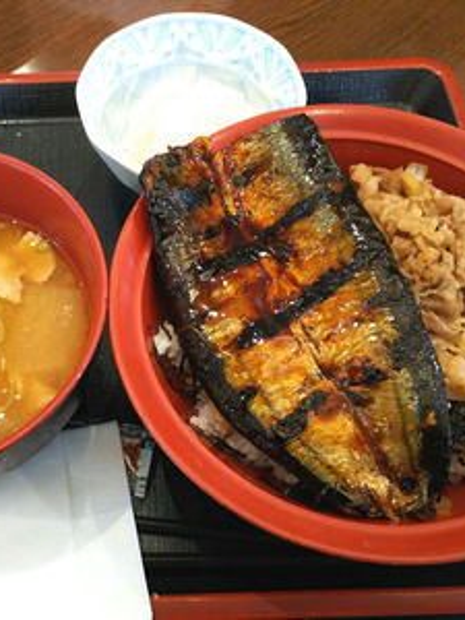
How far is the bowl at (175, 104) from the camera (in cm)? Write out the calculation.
Opposite edges: (90, 144), (282, 44)
Actual size ≈ 10.5 cm
Apparent size = √((282 - 90)² + (144 - 44)²) = 216 px
Focal length ≈ 640 px
Distance from the camera = focal length · actual size / apparent size = 640 · 10.5 / 216 = 31.1 cm
